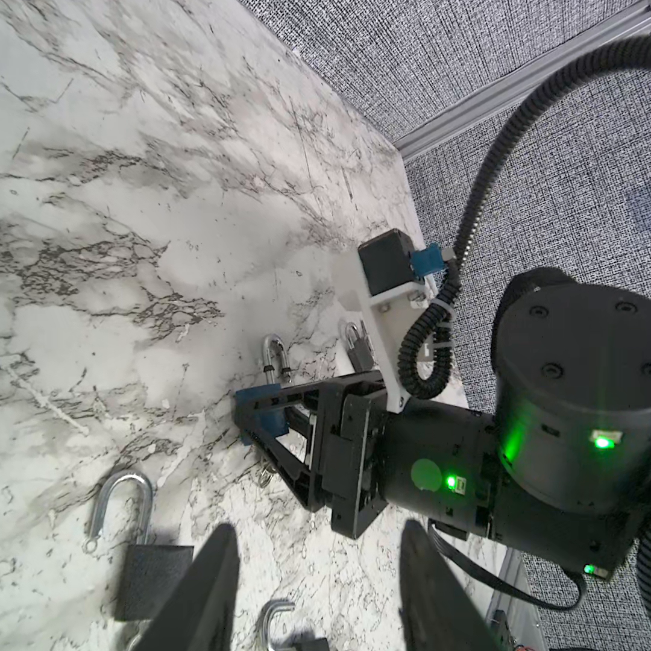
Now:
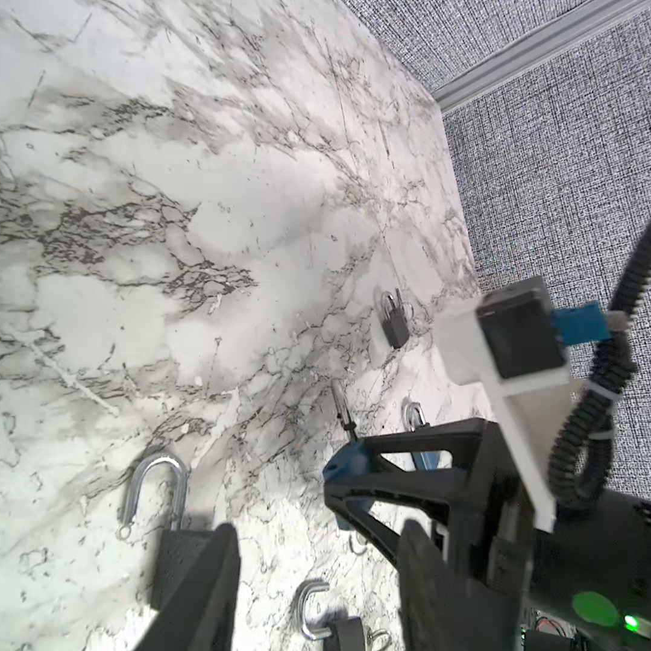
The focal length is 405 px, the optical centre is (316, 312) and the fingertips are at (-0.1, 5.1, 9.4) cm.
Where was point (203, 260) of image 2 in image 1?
[172, 293]
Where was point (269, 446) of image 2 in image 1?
[235, 467]
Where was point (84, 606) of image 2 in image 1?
[49, 617]
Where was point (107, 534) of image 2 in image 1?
[74, 547]
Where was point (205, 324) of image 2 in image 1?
[173, 351]
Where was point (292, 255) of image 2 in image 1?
[257, 289]
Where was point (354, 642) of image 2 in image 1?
out of view
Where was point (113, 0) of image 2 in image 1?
[92, 67]
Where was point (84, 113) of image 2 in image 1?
[63, 163]
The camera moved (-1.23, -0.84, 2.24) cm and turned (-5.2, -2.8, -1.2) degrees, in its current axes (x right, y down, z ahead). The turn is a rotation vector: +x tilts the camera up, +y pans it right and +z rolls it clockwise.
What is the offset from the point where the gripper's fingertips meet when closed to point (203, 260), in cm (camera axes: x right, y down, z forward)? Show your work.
Same point in image 1: (172, 293)
Lens distortion: small
Corrected for the turn = (172, 293) rotated by (5.2, 2.8, 1.2) degrees = (194, 254)
Disparity in x = 194 - 203 = -9 px, too small to triangulate
Estimated depth ≈ 23.3 cm
Right of the camera ≈ -6.5 cm
Down from the camera ≈ -2.8 cm
Offset = (right, down, depth) - fingertips = (-6.5, -2.8, 23.3) - (-0.1, 5.1, 9.4) = (-6.4, -7.9, 13.9) cm
Would closing now pinch that exact spot? no
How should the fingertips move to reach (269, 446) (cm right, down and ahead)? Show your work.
Same point in image 1: (235, 467)
Lens distortion: small, but non-square pixels can throw off triangulation
Estimated depth ≈ 24.4 cm
Right of the camera ≈ -2.8 cm
Down from the camera ≈ 7.5 cm
Offset = (right, down, depth) - fingertips = (-2.8, 7.5, 24.4) - (-0.1, 5.1, 9.4) = (-2.7, 2.4, 15.0) cm
Would closing now pinch that exact spot? no
